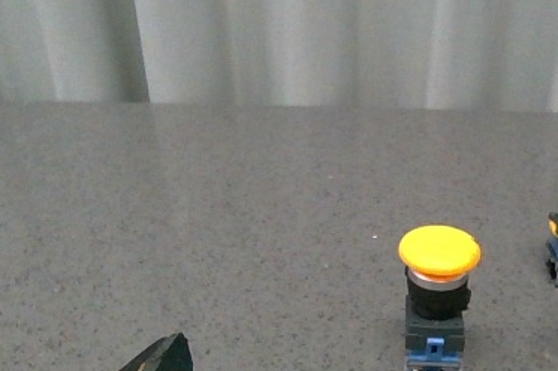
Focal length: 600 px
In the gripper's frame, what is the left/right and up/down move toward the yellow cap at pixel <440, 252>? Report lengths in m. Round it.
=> To line the gripper up with the yellow cap at pixel <440, 252> in its own frame, it should move 0.03 metres to the right and 0.08 metres down.
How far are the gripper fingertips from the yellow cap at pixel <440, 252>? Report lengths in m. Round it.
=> The fingertips are 0.18 metres from the yellow cap at pixel <440, 252>.
